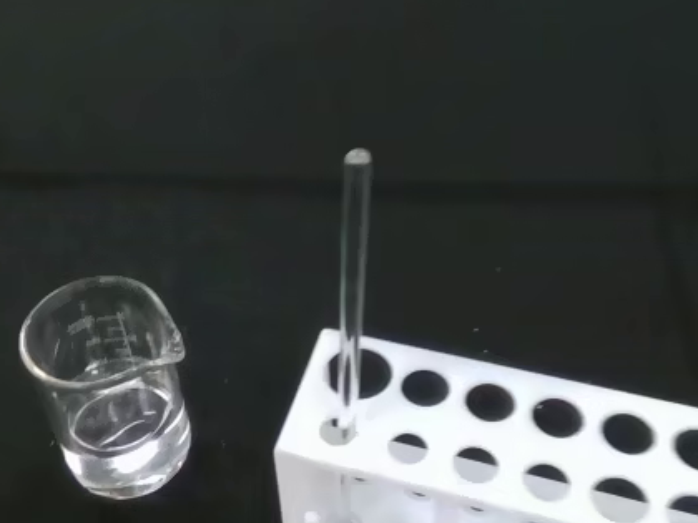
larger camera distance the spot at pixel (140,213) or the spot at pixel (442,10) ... the spot at pixel (442,10)
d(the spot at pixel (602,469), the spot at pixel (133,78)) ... 49 cm
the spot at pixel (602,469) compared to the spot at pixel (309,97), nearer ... the spot at pixel (602,469)
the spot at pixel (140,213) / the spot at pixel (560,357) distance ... 28 cm
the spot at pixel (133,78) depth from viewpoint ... 77 cm
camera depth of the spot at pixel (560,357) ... 57 cm
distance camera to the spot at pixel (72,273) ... 62 cm
